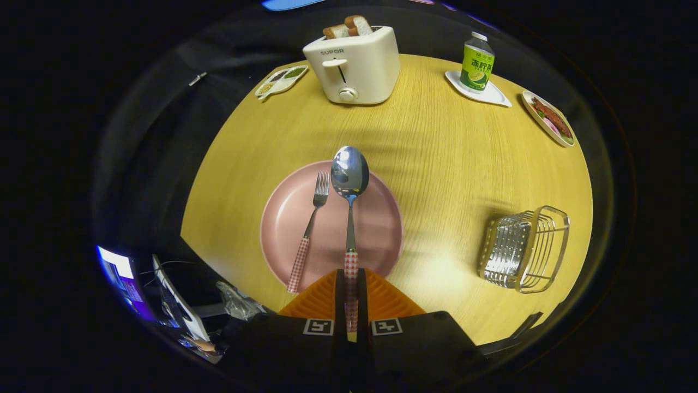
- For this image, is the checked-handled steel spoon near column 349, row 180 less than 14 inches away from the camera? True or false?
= True
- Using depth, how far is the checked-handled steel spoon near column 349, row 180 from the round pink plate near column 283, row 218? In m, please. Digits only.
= 0.139
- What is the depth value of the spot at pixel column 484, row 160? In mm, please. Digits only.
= 223
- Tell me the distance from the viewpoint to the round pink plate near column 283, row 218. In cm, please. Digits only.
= 26.0
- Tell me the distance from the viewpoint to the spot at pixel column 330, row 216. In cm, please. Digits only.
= 24.9
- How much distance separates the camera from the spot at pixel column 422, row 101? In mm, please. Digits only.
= 277
